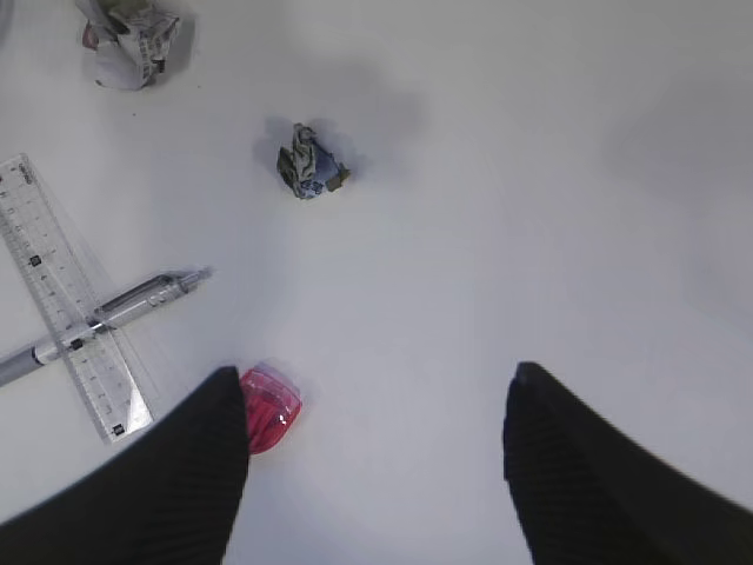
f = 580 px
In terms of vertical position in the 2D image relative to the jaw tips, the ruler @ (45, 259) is further up.
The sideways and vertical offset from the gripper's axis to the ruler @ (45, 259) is 17.3cm to the left and 5.6cm down.
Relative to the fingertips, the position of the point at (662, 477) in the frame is lower.
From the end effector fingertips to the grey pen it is 22.2cm.
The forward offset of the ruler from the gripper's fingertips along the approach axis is 19.0cm.
